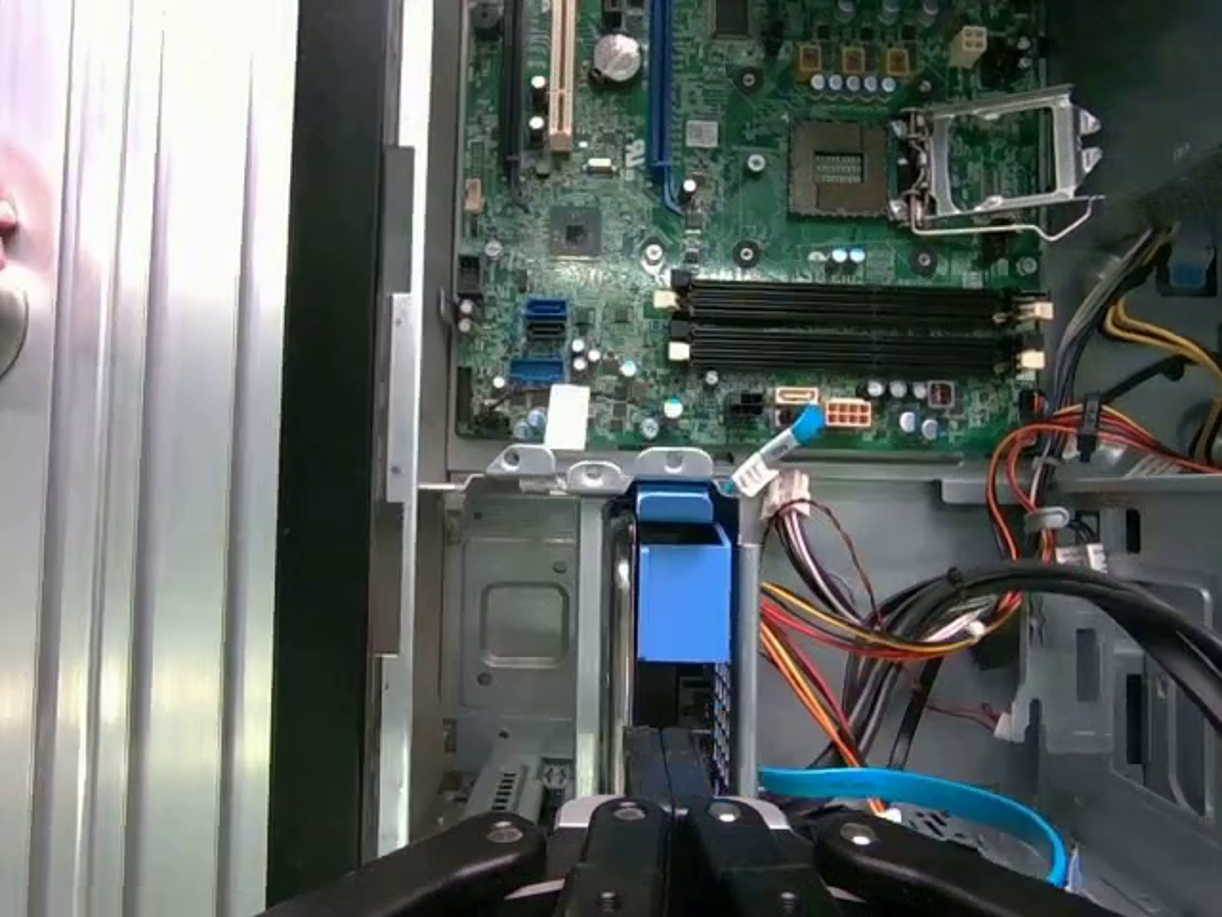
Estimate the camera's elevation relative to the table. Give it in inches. 13.0
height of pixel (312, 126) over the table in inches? 6.9
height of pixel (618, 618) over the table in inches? 5.9
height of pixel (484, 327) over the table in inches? 0.6
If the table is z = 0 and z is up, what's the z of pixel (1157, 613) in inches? 4.0
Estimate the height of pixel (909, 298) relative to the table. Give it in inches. 0.7
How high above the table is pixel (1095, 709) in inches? 2.2
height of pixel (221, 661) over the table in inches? 0.0
